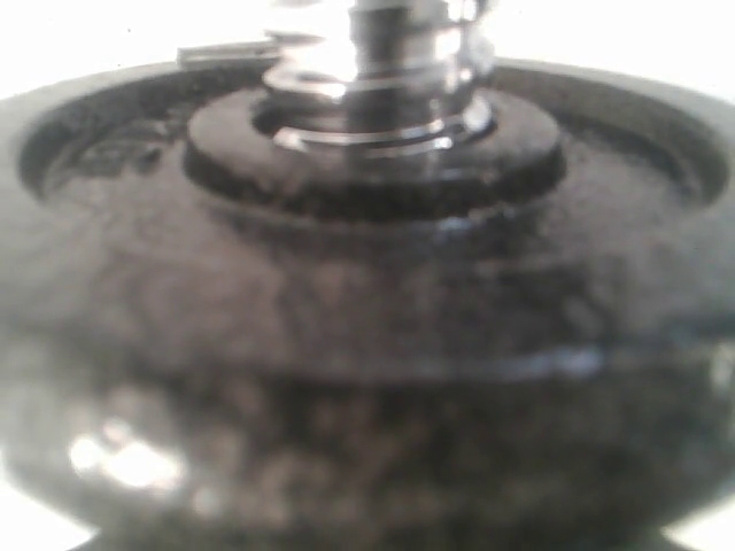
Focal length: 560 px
Would you say the surface at 177,28 is behind the surface at 645,38, depth-wise, from the camera's view? (yes/no)
Answer:
No
How far back from the lens is the surface at 575,26 (m)? A rough figure will do.
Answer:
0.19 m from the camera.
How far is it from the surface at 645,38 over to the surface at 202,31 (m)? A rough figure will do.
Answer:
That's roughly 0.14 m.
What's the distance to the surface at 662,21 from the camera position (m)? A rough figure will do.
Answer:
0.19 m, roughly.
Give me the range from the camera to the surface at 62,30. Answer in m. A rough figure will do.
Answer:
Depth: 0.16 m.
Estimate how far the surface at 662,21 lies from the surface at 177,28 in the physical scene. Answer in m. A rough figure will do.
Answer:
0.16 m or so.
What's the camera's distance to the surface at 629,31 (m)? A rough figure will do.
Answer:
0.19 m, roughly.
In three-dimensional space, how far apart are the surface at 575,26 and the surface at 62,30 (m)? A rough figure will do.
Answer:
They're about 0.16 m apart.
